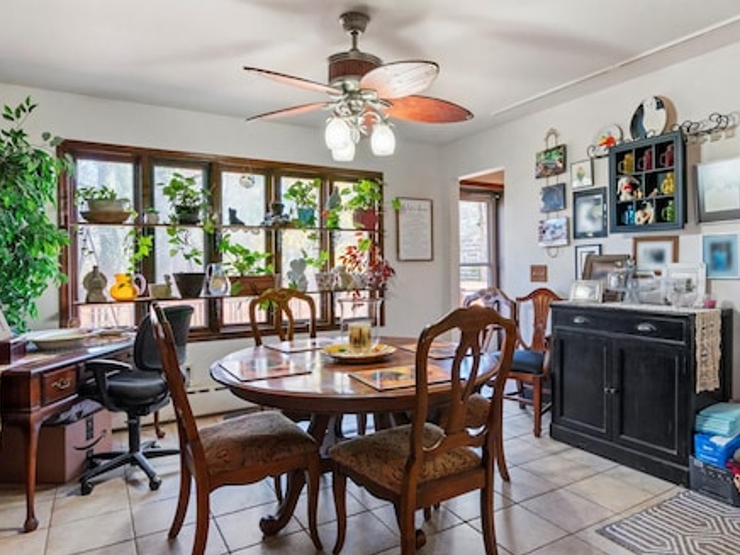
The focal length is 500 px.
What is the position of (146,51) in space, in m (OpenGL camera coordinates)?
(-1.25, 1.27, -2.87)

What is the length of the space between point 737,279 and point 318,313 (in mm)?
3139

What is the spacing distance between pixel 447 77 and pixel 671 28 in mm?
1267

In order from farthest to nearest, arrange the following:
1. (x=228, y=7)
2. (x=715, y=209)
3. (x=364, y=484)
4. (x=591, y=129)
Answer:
1. (x=591, y=129)
2. (x=715, y=209)
3. (x=228, y=7)
4. (x=364, y=484)

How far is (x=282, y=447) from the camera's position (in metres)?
2.06

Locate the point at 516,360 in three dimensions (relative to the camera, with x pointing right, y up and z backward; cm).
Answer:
(109, -61, -369)

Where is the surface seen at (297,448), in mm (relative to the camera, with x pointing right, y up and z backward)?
(-287, -691, -2066)

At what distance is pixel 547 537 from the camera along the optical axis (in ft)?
7.20

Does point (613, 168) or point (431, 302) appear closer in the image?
point (613, 168)

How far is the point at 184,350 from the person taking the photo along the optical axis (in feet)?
9.91

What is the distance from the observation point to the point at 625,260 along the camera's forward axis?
132 inches

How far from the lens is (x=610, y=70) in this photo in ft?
10.1

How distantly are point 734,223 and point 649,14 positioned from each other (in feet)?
4.23

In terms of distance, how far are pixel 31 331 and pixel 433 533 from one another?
2.94 metres

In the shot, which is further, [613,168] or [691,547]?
[613,168]

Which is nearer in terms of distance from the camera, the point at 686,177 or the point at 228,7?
the point at 228,7

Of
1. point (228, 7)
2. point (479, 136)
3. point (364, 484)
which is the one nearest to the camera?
point (364, 484)

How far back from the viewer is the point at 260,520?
93.7 inches

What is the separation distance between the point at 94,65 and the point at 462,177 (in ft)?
10.5

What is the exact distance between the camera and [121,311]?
3905 millimetres

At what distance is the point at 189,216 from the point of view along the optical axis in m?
3.88

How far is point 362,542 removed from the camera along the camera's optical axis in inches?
87.4

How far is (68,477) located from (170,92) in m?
2.51
